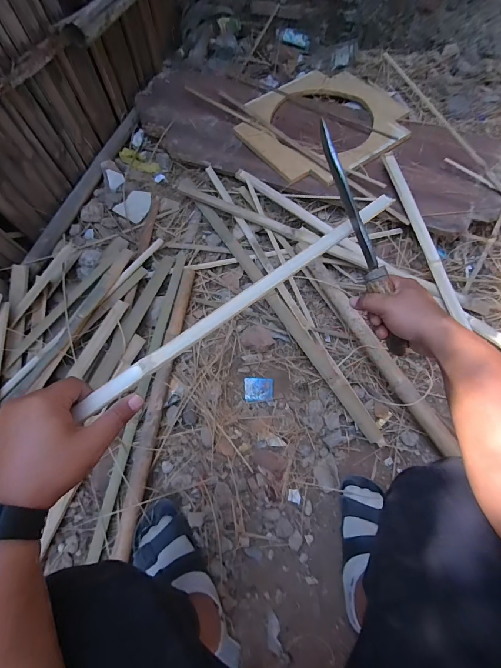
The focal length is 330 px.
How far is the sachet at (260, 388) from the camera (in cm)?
84.0
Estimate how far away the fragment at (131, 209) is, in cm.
102.4
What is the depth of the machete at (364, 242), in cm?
44.4
